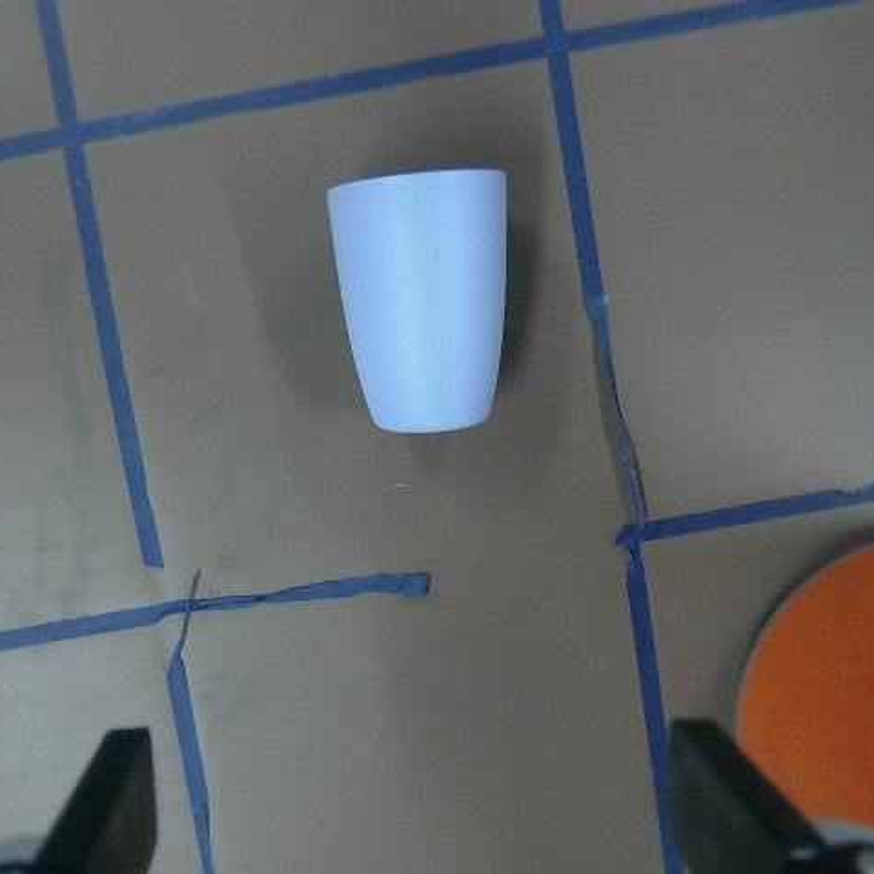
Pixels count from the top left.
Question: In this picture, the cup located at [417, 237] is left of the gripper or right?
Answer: right

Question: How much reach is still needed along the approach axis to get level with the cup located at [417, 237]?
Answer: 0.199 metres

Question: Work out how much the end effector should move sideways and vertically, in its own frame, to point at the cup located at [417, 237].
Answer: right by 0.017 metres / up by 0.120 metres

